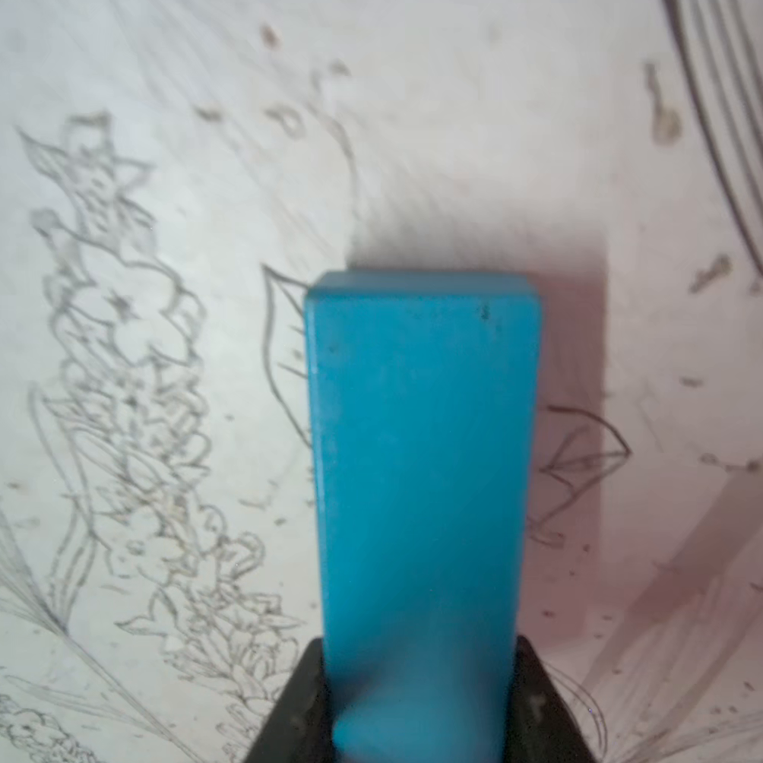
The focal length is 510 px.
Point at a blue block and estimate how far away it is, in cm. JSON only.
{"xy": [426, 390], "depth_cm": 7.0}
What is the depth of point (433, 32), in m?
0.064
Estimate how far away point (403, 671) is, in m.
0.084
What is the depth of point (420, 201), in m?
0.074
